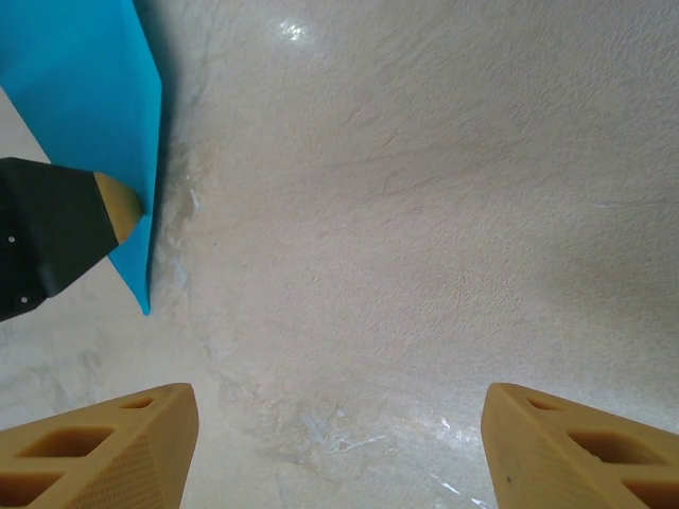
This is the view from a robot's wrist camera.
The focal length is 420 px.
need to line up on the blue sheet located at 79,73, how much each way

Left by 15.8 centimeters, up by 5.6 centimeters

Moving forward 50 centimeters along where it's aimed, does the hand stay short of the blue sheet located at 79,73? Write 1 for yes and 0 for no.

0

